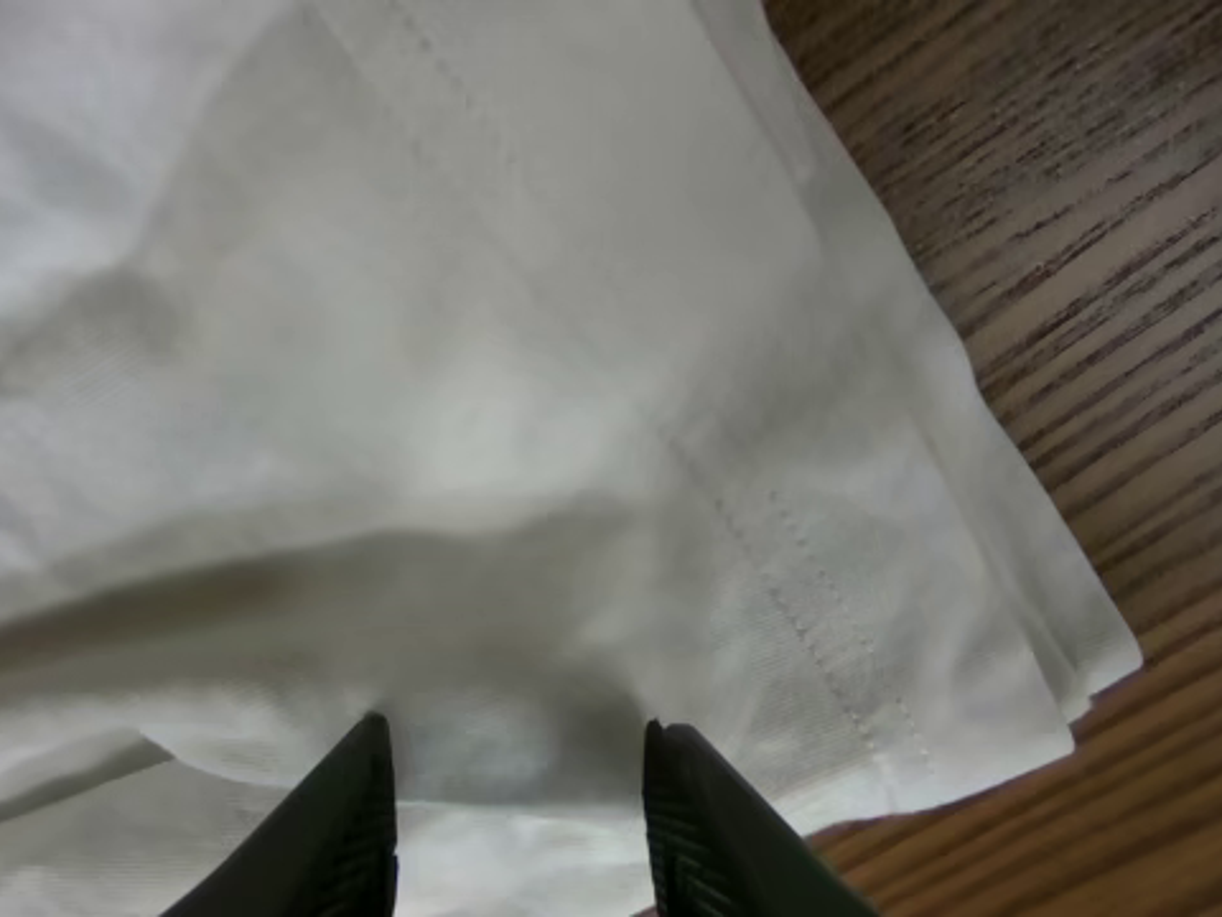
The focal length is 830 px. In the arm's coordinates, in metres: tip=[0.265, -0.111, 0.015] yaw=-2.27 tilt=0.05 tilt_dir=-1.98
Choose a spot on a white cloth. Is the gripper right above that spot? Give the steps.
White cloth: pixel (352, 360)
Where the gripper would land: (530, 616)
Error right in the picture ≈ -0.022 m
Error up in the picture ≈ 0.039 m
Picture right, in the arm's axes = (cos(yaw), sin(yaw)) = (cos(-2.27), sin(-2.27)) = (-0.644, -0.765)
Picture up, in the arm's axes = (-sin(yaw), cos(yaw)) = (0.765, -0.644)
Move = error right × picture right + error up × picture up = -0.022 × (-0.644, -0.765) + 0.039 × (0.765, -0.644) = (0.044, -0.008) m
Goal = tip + move = (0.265, -0.111) + (0.044, -0.008) = (0.309, -0.119) m
Length of the move = √(0.044² + (-0.008)²) = 0.045 m
Lined up (within 0.02 m)? 0.045 ≥ 0.02, so no
